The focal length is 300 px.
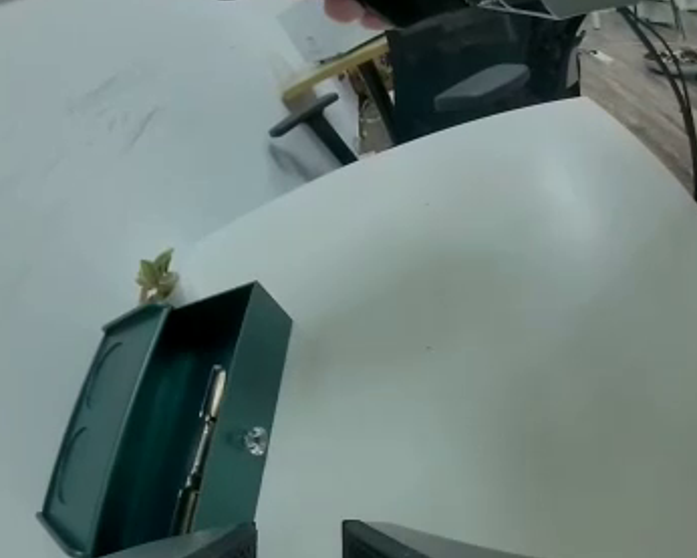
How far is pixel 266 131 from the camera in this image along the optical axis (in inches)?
37.43

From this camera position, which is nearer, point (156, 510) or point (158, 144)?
point (156, 510)

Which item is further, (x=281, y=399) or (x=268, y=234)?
(x=268, y=234)

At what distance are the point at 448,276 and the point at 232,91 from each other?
902 mm

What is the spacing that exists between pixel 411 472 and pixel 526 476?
0.063m

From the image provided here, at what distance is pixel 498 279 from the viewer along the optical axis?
8.42 inches

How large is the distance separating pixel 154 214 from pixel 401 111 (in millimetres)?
928

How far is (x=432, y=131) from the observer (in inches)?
42.97

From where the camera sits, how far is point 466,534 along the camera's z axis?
0.117 meters

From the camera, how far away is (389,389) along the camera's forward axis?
0.626 feet

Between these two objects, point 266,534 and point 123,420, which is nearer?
point 266,534

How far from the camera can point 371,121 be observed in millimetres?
2474

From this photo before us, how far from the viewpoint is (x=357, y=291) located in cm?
26.1

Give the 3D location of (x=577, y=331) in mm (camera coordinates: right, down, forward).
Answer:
(140, 23, 167)

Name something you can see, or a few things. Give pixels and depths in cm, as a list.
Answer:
- container [129, 438]: 19.0 cm

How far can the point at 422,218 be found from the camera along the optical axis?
0.943 ft

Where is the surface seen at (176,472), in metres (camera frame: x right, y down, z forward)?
(-0.153, 0.166, 0.204)

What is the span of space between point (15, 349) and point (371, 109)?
2904mm
